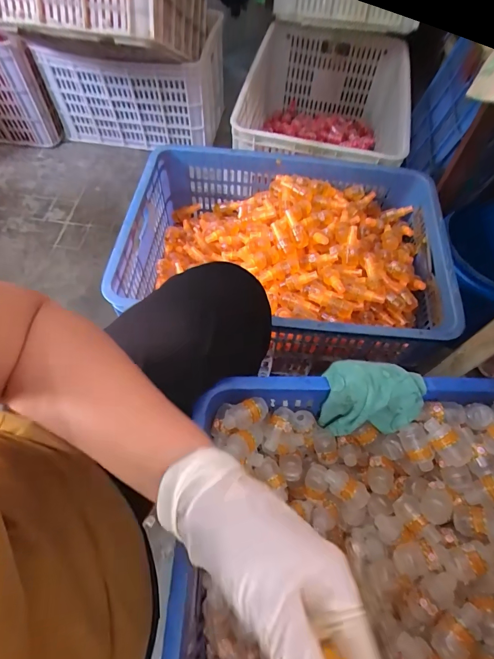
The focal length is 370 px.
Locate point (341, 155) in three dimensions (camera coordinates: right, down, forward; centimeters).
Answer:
(21.5, -39.4, 83.5)

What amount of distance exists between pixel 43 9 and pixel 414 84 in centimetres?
95.4

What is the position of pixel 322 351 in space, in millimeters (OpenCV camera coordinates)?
(138, 41, 676)

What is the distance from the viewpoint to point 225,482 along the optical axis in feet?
0.67

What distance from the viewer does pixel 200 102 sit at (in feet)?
3.54

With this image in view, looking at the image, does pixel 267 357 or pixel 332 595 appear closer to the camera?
pixel 332 595

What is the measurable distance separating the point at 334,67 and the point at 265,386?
121.4 centimetres

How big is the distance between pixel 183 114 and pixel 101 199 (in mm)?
368

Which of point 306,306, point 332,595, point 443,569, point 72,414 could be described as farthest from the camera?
point 306,306

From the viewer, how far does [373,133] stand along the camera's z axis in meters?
1.22

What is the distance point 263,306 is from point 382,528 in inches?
12.82

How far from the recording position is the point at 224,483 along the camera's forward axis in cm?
20.4

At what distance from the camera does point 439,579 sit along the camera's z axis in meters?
0.39

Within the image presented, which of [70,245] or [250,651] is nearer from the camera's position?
[250,651]

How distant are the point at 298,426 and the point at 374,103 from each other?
1.23 m

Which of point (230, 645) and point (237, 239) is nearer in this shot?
point (230, 645)

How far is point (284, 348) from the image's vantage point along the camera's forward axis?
681 mm

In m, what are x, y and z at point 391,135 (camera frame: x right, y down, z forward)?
(0.433, -0.581, 1.106)

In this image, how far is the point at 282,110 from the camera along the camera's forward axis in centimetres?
134.7

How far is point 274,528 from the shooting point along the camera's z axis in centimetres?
18.8

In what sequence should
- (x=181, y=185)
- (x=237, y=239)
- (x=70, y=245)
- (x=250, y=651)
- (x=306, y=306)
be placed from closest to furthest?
1. (x=250, y=651)
2. (x=306, y=306)
3. (x=237, y=239)
4. (x=181, y=185)
5. (x=70, y=245)

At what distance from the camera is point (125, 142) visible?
1.25m

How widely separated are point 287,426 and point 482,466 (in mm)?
225
